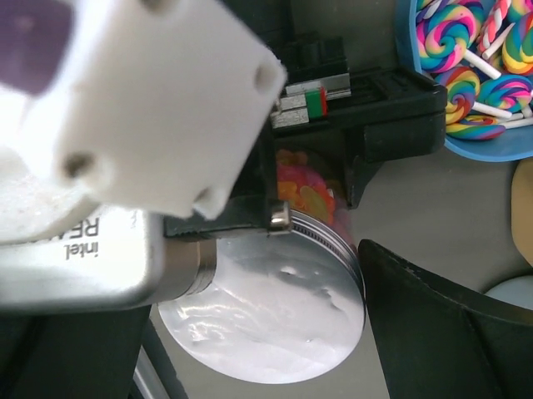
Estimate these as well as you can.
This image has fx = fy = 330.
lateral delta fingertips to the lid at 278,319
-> Right by 0.3 inches
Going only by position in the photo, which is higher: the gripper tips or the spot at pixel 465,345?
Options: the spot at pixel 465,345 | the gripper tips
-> the gripper tips
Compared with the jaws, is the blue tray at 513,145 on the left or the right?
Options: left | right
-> right
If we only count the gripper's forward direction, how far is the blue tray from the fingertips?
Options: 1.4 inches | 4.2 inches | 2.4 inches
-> 1.4 inches
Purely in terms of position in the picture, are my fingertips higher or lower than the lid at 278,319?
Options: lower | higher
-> higher
